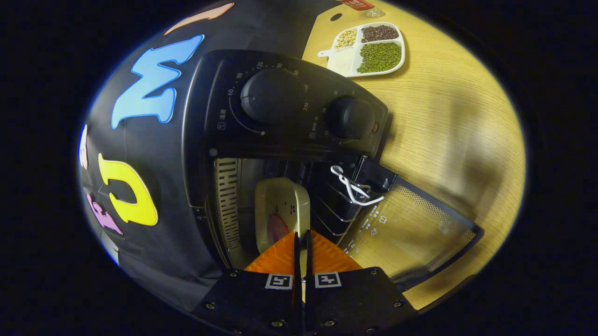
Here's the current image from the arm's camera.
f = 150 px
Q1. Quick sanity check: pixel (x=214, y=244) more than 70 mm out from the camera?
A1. Yes

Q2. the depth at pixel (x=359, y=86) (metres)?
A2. Maybe 0.101 m.

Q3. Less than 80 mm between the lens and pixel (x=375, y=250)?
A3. No

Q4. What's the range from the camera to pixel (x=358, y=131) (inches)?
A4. 4.1 in.

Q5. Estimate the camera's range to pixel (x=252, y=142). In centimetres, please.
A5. It's 8.7 cm away.

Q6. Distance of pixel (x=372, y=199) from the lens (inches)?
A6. Looks like 4.8 in.

